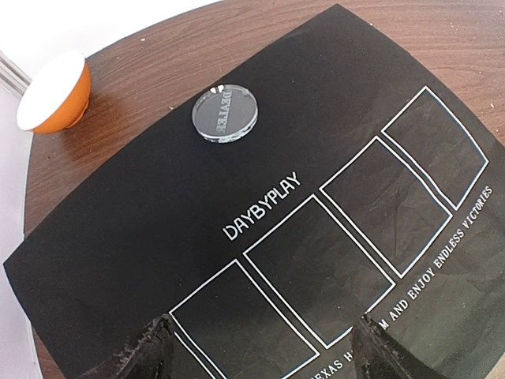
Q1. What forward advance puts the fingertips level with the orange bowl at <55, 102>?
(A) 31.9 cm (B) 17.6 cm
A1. (B)

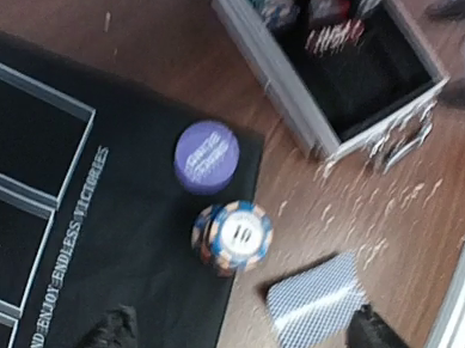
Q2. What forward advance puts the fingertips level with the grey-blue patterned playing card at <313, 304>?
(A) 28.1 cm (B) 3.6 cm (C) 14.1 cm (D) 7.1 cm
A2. (C)

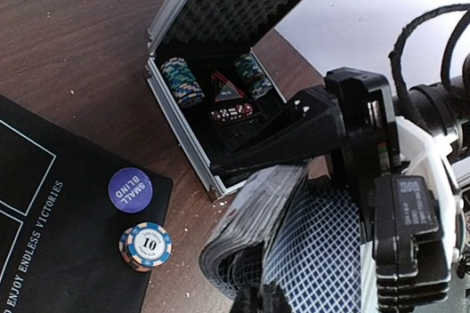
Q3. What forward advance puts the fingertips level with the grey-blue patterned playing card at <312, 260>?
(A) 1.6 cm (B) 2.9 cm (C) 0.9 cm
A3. (B)

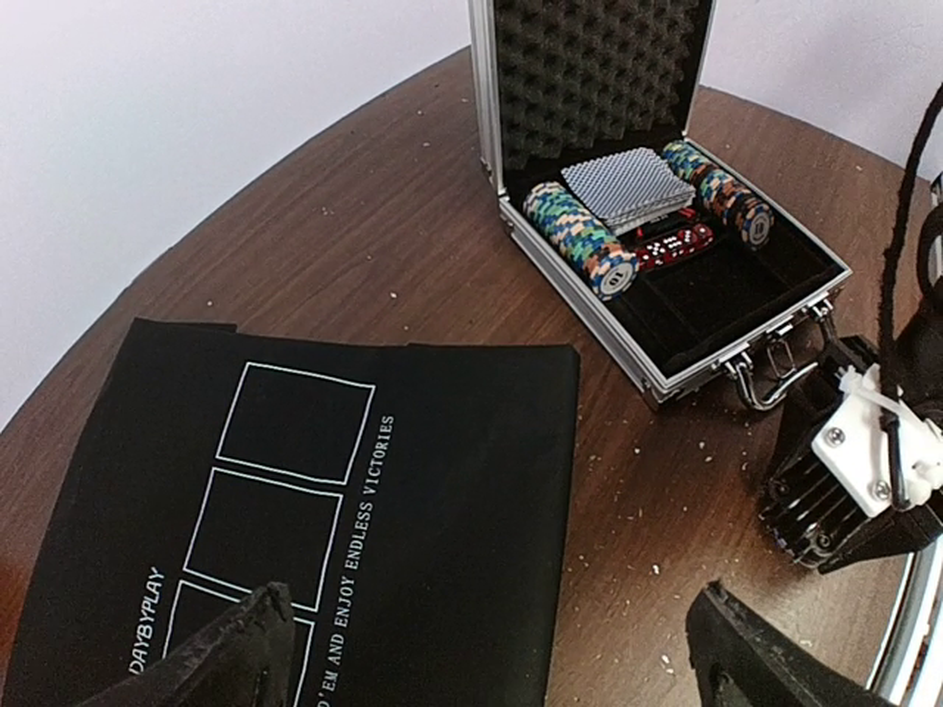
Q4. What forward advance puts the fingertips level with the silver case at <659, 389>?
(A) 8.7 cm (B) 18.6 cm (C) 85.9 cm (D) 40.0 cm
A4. (B)

